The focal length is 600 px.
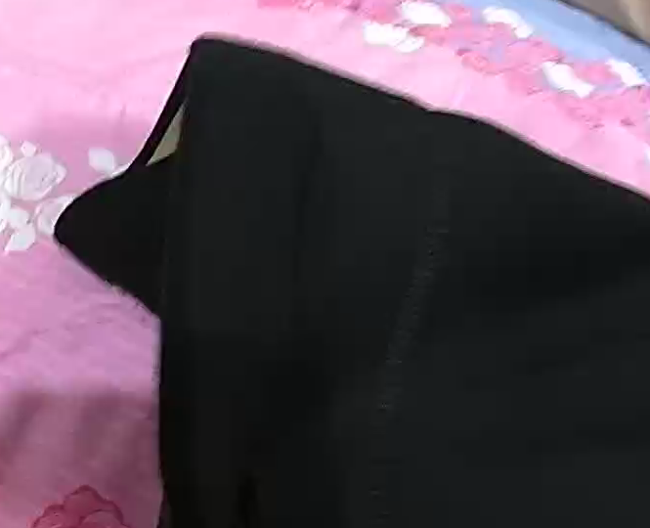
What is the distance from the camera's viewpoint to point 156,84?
10.40 inches

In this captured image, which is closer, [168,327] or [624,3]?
[168,327]

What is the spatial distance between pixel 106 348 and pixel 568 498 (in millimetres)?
160

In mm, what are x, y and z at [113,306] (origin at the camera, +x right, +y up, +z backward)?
(-67, -13, -182)

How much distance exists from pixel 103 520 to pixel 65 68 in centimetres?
21.5

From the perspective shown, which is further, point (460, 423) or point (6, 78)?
point (6, 78)

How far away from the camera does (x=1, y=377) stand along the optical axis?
6.18 inches

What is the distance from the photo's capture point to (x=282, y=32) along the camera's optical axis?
0.32m

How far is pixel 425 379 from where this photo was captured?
18.8cm

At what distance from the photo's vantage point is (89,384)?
16.3 cm

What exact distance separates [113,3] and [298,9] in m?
0.11

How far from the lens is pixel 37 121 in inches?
9.18

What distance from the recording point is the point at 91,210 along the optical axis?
0.603 ft

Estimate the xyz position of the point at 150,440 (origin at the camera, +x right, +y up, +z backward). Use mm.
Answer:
(-48, -49, -157)

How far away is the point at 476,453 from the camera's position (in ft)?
0.59

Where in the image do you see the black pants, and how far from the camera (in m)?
(508, 339), 0.212 m

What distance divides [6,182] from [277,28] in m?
0.18

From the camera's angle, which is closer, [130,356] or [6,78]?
[130,356]
